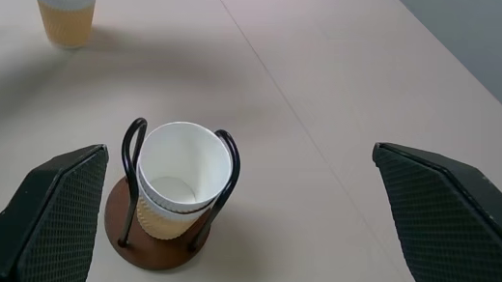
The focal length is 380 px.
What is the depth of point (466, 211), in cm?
6.7
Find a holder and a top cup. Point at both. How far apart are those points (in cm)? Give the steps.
Holder: at (149, 252), depth ≈ 34.2 cm
Top cup: at (184, 162), depth ≈ 34.5 cm
Gap in the image plane ≈ 8.7 cm
Depth gap = 34.5 - 34.2 = 0.3 cm
Total distance = sqrt(gap in the image plane^2 + depth gap^2) = sqrt(8.7^2 + 0.3^2) = 8.7 cm
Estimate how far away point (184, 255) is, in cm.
34.8
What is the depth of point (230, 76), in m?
0.498
